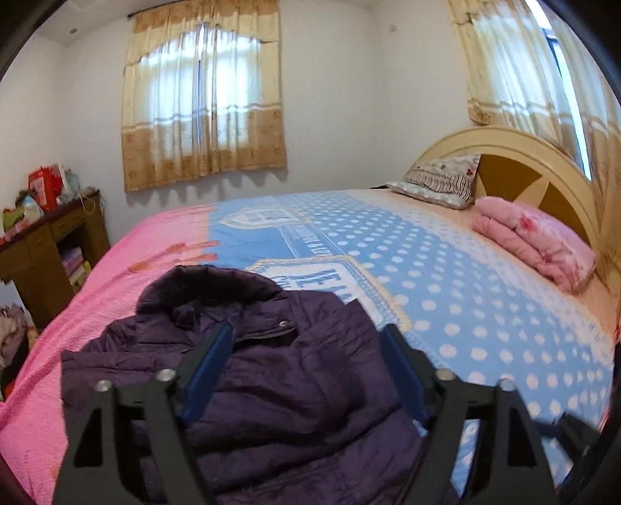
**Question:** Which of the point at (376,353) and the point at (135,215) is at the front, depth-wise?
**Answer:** point at (376,353)

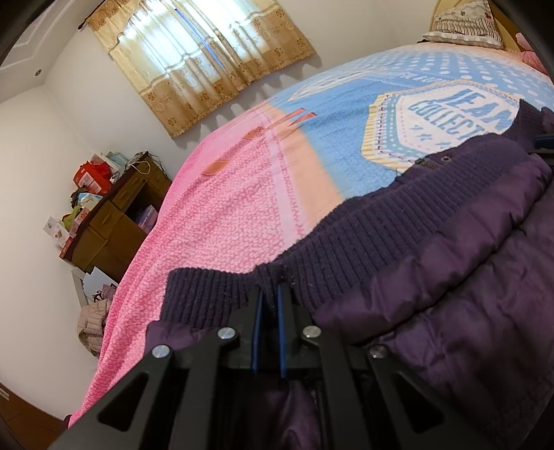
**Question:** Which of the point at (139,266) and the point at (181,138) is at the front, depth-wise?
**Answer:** point at (139,266)

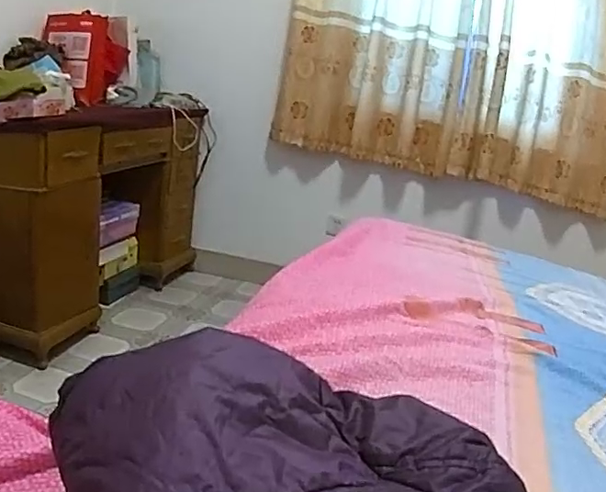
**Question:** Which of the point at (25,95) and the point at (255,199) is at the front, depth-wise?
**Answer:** point at (25,95)

